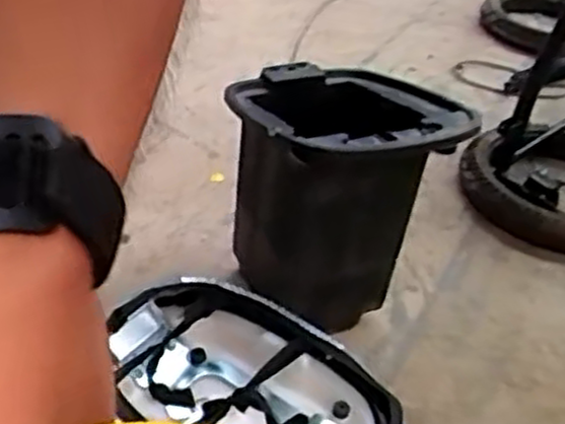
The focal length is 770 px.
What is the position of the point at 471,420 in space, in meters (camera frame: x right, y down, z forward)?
(0.258, 0.285, 1.059)

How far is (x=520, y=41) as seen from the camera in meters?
1.497

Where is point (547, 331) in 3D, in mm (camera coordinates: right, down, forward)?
(380, 171, 1116)

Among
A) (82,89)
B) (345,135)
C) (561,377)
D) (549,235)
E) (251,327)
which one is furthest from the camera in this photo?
(549,235)

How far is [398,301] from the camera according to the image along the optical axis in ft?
3.714

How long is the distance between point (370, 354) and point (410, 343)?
0.094 meters

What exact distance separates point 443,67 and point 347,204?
0.765m

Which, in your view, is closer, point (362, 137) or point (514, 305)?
point (362, 137)

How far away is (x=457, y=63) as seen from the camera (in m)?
1.582

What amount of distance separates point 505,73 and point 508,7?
294 mm

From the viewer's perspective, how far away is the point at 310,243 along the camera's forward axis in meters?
0.918

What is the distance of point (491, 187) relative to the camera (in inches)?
48.99

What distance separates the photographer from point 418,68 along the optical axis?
1.632m

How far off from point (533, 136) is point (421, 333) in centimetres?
40.9

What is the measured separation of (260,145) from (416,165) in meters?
0.193

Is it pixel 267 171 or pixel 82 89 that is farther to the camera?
pixel 267 171

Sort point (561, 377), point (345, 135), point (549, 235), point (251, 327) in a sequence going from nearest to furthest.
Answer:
point (345, 135) < point (251, 327) < point (561, 377) < point (549, 235)

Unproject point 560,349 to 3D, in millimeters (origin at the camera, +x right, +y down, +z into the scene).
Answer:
(394, 195, 1103)

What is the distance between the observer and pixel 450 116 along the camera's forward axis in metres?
0.874

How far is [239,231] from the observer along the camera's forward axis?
1.062 meters

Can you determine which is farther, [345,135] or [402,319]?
[402,319]

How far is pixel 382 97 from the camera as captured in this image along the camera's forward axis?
94.2 centimetres

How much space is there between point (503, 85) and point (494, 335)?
0.569m
